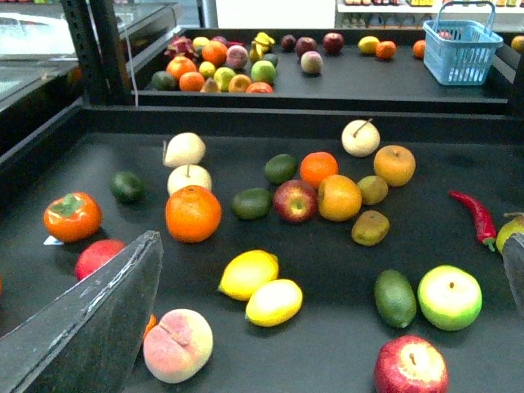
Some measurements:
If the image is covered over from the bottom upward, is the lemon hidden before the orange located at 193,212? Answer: Yes.
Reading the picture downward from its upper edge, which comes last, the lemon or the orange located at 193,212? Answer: The lemon.
